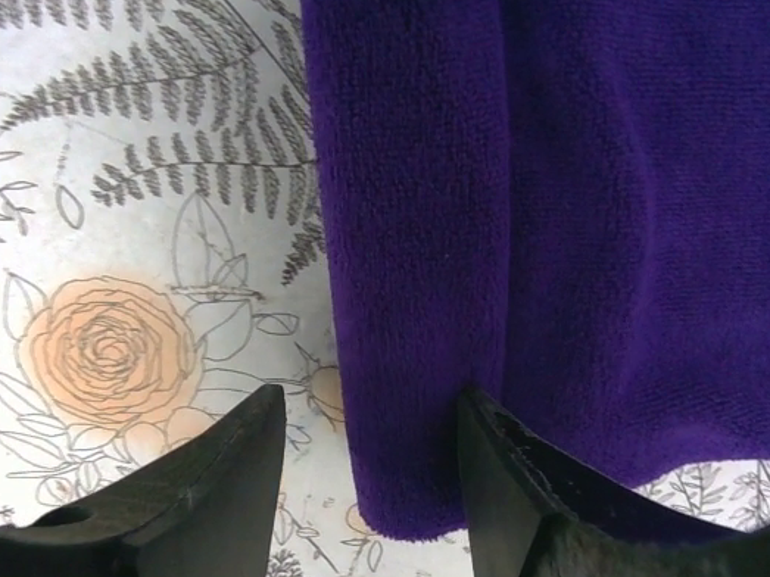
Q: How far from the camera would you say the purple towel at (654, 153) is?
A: 0.137 metres
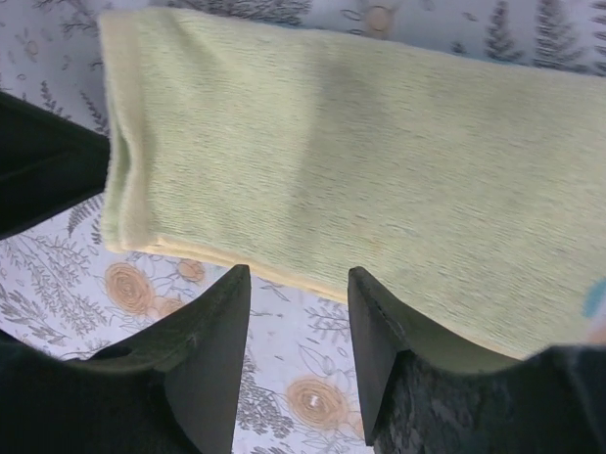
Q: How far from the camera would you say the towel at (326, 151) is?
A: 0.199 metres
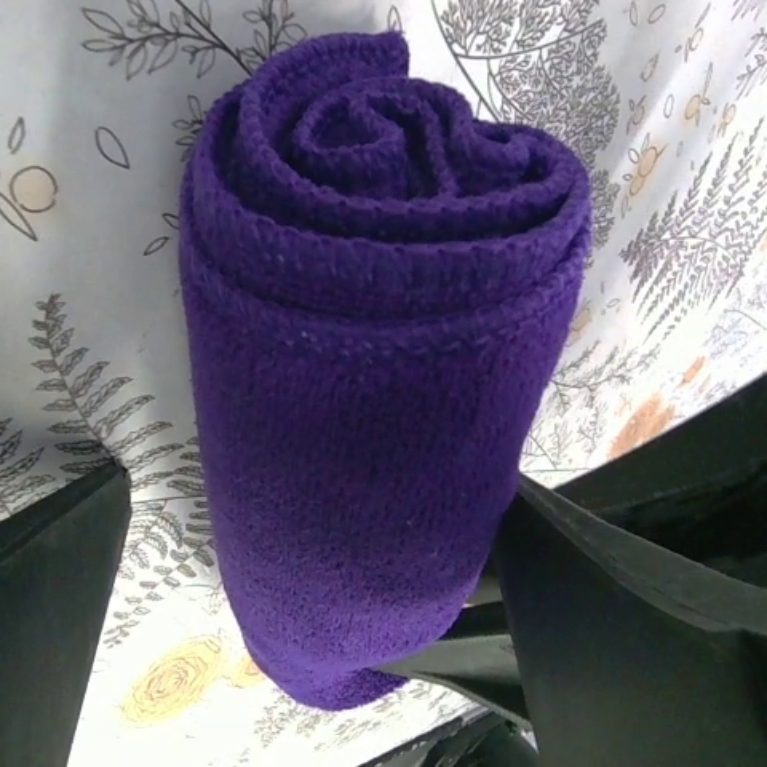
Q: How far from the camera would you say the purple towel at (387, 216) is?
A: 0.083 metres
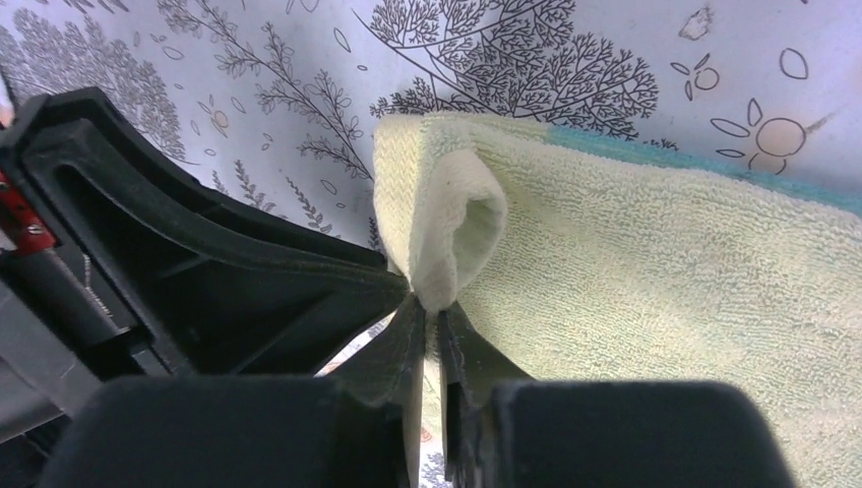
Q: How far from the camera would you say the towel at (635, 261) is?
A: 0.130 metres
